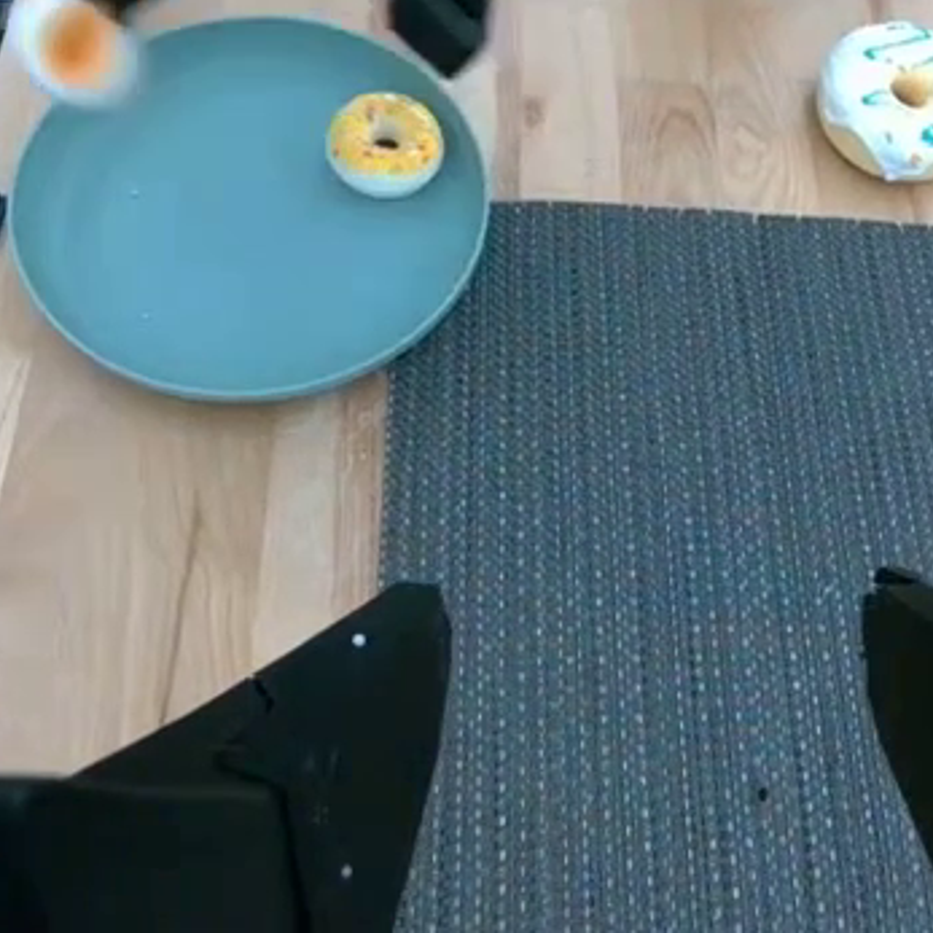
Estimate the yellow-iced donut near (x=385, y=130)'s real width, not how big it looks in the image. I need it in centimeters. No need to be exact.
5 centimeters

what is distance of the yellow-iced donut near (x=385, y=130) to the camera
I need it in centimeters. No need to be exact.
37 centimeters

